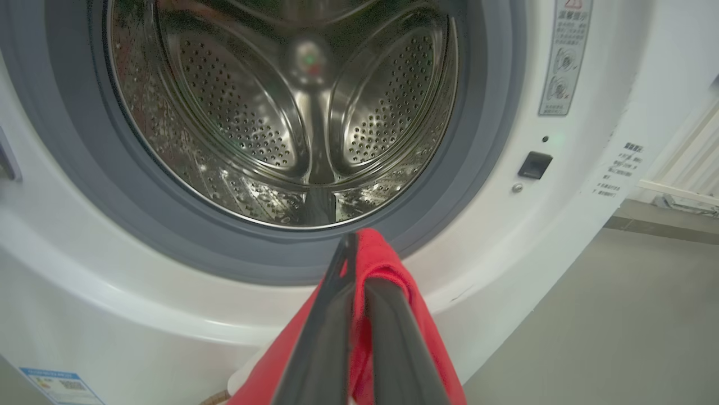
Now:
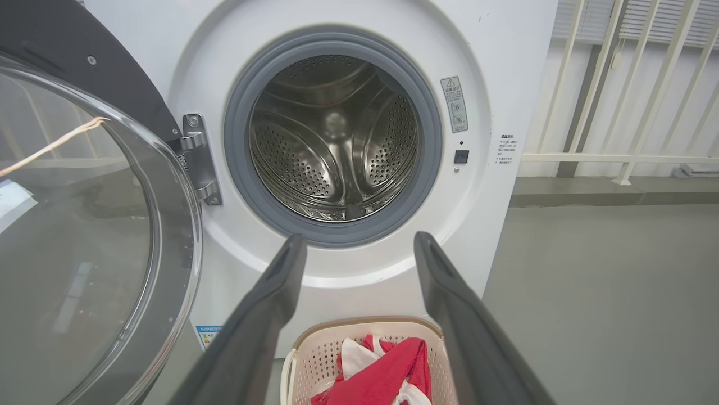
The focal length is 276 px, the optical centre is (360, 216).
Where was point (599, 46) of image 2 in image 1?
hidden
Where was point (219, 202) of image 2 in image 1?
[8, 175]
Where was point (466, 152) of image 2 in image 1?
[546, 159]
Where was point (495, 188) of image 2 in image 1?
[571, 232]
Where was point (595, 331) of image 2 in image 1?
[570, 377]
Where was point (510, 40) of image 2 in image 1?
out of view
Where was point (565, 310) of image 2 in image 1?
[540, 347]
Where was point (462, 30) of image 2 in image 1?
out of view
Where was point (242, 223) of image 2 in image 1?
[75, 221]
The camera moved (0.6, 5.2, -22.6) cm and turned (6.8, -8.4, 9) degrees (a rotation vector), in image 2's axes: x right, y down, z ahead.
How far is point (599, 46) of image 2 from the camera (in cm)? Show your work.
Same point in image 1: hidden, so can't triangulate
Depth by eye ~ 112.1 cm
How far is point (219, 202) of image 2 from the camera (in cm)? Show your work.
Same point in image 1: (8, 175)
Lens distortion: too large to triangulate
Depth by eye ~ 43.8 cm
